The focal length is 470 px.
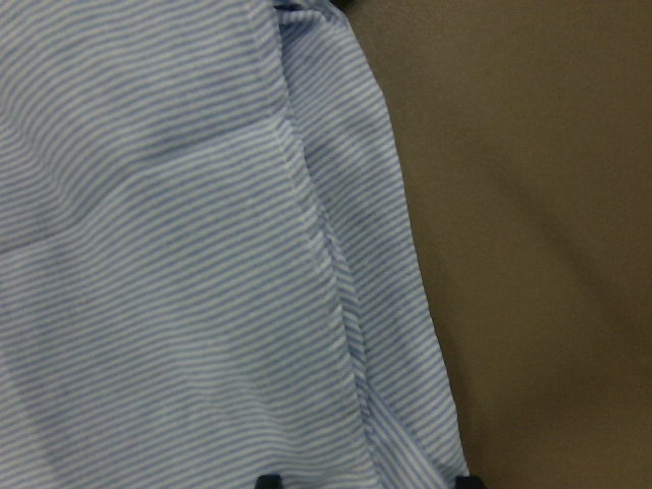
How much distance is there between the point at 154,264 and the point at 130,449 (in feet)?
0.192

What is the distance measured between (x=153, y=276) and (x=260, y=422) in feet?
0.173

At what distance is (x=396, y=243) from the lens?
15.3 centimetres

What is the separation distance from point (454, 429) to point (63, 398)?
121 millimetres

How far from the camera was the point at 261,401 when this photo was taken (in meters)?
0.136

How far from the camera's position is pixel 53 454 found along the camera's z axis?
5.63 inches

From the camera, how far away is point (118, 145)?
0.127 metres

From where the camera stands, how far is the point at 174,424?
143mm

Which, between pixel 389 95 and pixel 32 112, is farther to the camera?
pixel 389 95

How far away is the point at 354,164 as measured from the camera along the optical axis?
151mm

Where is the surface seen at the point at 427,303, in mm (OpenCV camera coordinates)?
(32, 19, 150)

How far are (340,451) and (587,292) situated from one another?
91mm

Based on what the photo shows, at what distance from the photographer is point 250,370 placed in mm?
134

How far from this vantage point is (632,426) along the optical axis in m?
0.146

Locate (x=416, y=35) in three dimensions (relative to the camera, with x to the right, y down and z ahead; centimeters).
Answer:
(3.0, -7.1, 16.1)

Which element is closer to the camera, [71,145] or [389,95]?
[71,145]

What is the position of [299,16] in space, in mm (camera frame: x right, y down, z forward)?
(-9, -73, 152)

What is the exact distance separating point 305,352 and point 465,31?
0.119 metres

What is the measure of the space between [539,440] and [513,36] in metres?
0.132

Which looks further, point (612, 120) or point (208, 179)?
point (612, 120)

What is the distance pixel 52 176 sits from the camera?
14.4 centimetres
